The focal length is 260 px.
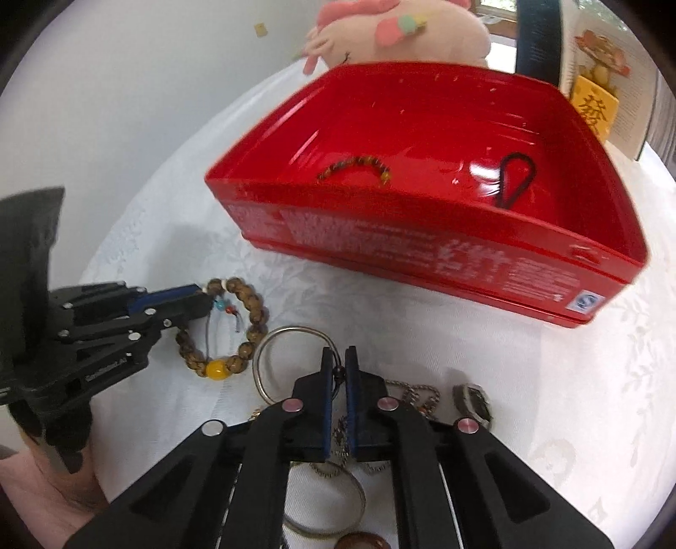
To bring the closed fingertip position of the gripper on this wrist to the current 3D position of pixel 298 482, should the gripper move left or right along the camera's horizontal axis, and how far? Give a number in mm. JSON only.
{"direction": "left", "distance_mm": 20}

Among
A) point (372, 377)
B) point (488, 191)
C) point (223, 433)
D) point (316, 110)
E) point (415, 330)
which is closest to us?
point (223, 433)

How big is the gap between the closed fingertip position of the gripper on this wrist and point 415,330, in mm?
42

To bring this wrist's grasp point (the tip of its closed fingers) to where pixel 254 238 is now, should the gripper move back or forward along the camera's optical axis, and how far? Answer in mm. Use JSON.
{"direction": "forward", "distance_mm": 39}

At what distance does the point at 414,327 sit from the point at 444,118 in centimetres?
24.1

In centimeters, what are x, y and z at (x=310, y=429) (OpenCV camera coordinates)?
(-0.8, 4.3, 7.1)

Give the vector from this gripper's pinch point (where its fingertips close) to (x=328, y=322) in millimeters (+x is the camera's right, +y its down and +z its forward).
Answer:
(-6, -18, 14)

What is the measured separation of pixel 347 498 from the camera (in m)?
0.095

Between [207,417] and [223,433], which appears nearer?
[223,433]

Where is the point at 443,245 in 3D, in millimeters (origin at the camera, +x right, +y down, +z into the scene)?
(44, -18, 101)

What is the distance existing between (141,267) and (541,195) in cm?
39.2

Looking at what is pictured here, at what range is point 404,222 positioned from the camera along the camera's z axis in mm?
99

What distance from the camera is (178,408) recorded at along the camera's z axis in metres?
0.138

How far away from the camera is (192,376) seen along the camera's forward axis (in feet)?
0.481

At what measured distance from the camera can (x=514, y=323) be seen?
11.5cm

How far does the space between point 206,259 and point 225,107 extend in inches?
20.32

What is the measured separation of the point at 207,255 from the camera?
19.9 centimetres

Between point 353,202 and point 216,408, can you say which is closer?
point 353,202

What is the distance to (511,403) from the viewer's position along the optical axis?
0.096 metres

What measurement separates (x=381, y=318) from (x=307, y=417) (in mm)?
74

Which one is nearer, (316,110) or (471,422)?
(471,422)

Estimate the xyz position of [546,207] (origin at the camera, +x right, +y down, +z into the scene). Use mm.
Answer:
(157, -60, 141)

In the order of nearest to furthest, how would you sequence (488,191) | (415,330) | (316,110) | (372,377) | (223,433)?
(223,433), (372,377), (415,330), (488,191), (316,110)

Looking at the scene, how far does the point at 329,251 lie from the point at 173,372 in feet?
0.458

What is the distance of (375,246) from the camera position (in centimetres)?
12.2

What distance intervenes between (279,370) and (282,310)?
0.121 feet

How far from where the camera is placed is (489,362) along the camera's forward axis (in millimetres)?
110
